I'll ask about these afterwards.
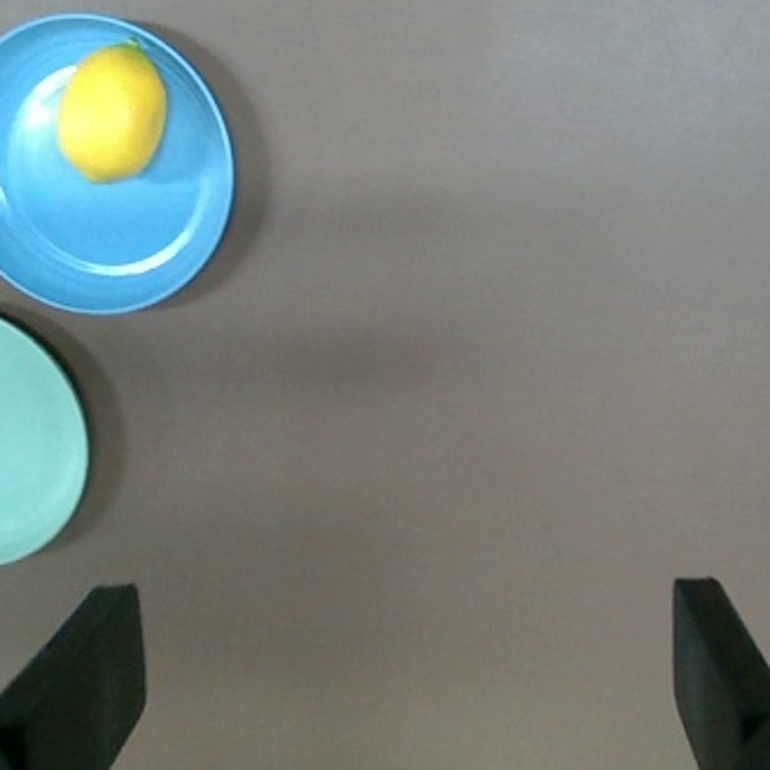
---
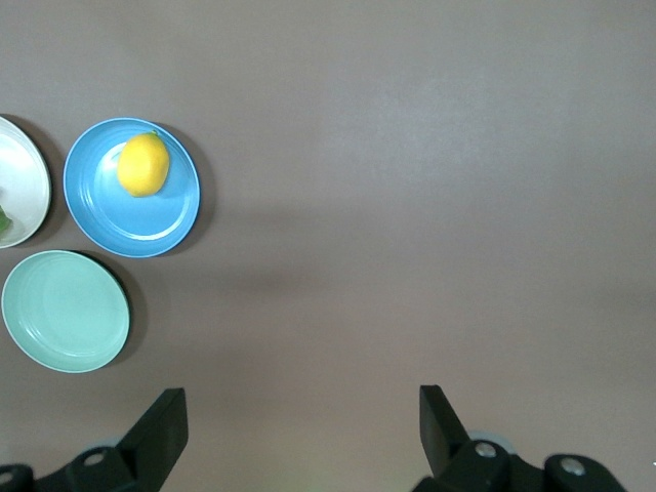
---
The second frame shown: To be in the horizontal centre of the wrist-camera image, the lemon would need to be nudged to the right.
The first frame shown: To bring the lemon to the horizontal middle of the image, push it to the right.
